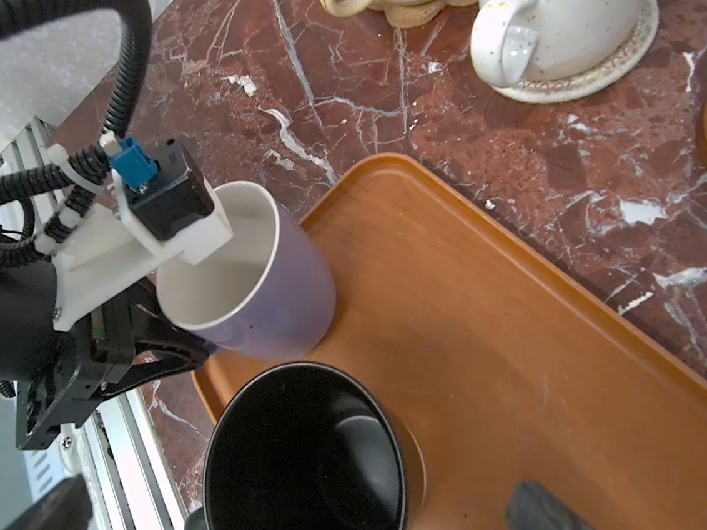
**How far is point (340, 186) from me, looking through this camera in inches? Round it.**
Point (340, 186) has a depth from the camera of 13 inches.

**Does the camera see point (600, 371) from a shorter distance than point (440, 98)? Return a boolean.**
true

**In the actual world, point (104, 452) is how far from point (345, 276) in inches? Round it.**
The distance from point (104, 452) to point (345, 276) is 9 inches.

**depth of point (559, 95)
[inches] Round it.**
Looking through the camera, point (559, 95) is about 12 inches away.

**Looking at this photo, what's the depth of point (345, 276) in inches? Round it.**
The distance from the camera to point (345, 276) is 12 inches.

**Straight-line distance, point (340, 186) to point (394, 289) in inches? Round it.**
Taking depth into account, point (340, 186) and point (394, 289) are 3 inches apart.

